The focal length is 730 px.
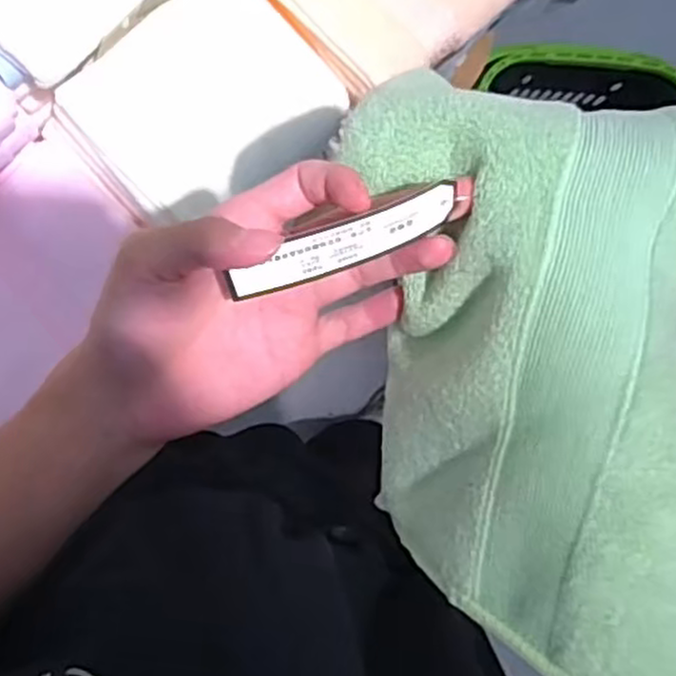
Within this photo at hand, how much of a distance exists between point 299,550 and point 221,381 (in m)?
0.123

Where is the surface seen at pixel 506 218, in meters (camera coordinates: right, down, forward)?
(0.060, -0.048, 0.299)

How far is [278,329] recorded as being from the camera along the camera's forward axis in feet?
1.102

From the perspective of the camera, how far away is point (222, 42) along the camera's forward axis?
56.4 centimetres

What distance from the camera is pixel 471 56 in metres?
0.987

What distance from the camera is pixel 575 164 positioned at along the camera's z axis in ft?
0.986

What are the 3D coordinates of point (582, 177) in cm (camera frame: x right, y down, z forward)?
(8.6, -6.2, 29.9)

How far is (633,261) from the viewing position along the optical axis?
29.7 cm

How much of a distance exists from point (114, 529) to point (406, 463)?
14.7 cm

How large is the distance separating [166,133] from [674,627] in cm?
43.9

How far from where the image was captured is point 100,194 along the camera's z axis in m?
0.545

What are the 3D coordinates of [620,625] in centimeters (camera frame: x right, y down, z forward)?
(8.8, 9.3, 29.1)

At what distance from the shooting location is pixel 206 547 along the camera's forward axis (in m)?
0.382

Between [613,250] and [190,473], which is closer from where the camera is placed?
[613,250]

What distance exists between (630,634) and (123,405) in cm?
19.8

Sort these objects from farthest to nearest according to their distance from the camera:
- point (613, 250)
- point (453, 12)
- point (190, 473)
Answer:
point (453, 12)
point (190, 473)
point (613, 250)

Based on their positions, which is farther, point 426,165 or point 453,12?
point 453,12

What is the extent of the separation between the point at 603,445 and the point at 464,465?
0.061m

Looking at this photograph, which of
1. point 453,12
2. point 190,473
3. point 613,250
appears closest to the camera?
point 613,250

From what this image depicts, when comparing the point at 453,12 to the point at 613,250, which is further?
the point at 453,12

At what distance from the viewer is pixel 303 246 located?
296 mm

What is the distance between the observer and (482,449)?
324mm

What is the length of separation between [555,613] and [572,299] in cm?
11.3
